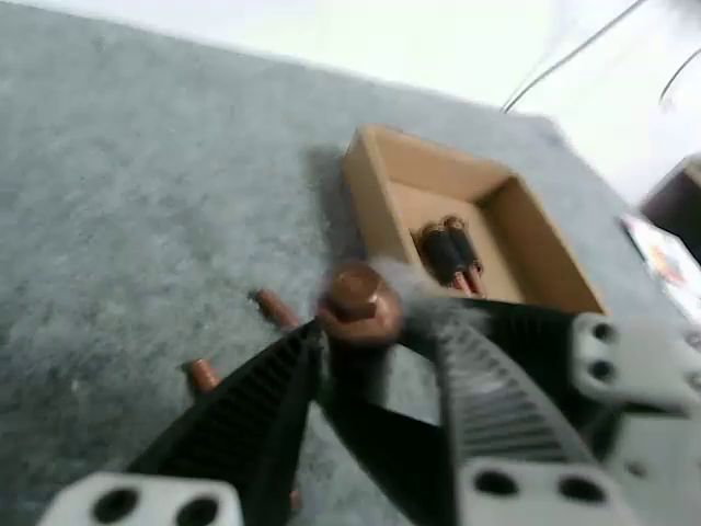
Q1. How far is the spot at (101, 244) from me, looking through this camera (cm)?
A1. Depth: 22.2 cm.

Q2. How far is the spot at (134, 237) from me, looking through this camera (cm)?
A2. Depth: 23.2 cm.

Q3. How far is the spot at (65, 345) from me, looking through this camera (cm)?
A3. Depth: 18.5 cm.

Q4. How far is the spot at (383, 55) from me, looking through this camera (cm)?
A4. Depth: 53.6 cm.

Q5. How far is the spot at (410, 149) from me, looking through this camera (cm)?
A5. Depth: 35.0 cm.

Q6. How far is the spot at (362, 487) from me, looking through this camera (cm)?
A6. Depth: 19.8 cm.

